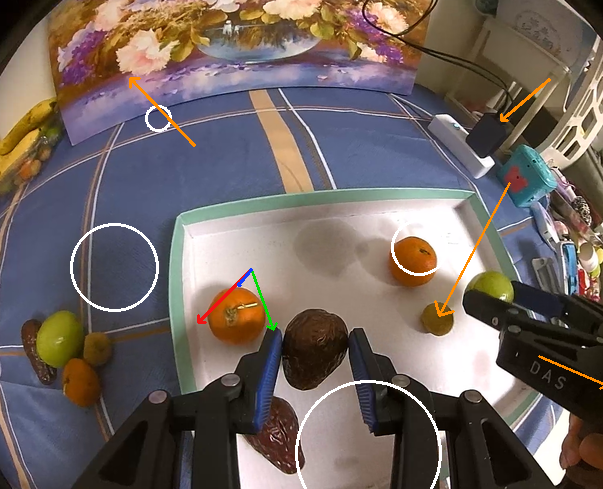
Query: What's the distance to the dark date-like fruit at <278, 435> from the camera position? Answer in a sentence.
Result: Measured from the camera, the dark date-like fruit at <278, 435> is 103 millimeters away.
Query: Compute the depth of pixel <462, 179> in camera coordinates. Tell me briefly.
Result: The distance between the lens and pixel <462, 179> is 266 millimeters.
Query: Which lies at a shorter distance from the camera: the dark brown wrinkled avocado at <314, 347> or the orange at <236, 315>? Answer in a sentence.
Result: Looking at the dark brown wrinkled avocado at <314, 347> and the orange at <236, 315>, the camera sits closer to the dark brown wrinkled avocado.
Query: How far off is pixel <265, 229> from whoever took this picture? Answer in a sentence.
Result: In this image, the depth of pixel <265, 229> is roughly 192 millimeters.
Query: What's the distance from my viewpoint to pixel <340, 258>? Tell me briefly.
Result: Along the camera's viewing axis, pixel <340, 258> is 189 millimeters out.
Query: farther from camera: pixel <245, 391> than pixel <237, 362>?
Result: no
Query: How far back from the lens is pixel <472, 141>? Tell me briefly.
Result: Along the camera's viewing axis, pixel <472, 141> is 271 millimeters out.
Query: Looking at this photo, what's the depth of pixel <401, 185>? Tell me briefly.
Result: The range from the camera to pixel <401, 185> is 238 millimeters.
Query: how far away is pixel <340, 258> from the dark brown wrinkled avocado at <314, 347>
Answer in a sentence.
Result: A string stretched from the dark brown wrinkled avocado at <314, 347> to pixel <340, 258> would measure 93 millimeters.
